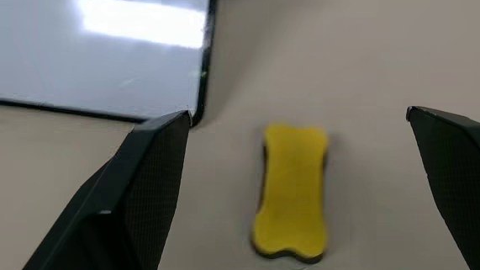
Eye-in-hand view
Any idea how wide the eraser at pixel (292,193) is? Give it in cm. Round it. 3
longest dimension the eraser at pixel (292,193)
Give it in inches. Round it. 3
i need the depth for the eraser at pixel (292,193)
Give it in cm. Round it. 17
